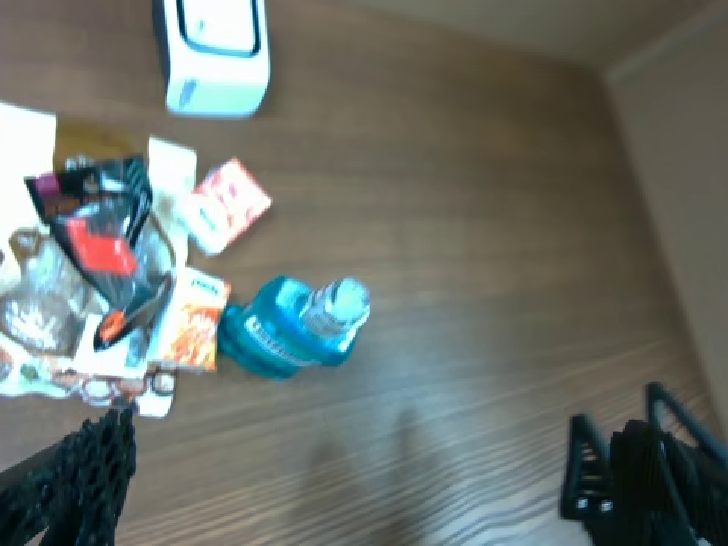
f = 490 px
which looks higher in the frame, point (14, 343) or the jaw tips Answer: point (14, 343)
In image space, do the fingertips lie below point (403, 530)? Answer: no
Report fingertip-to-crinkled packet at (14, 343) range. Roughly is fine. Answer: roughly 32 cm
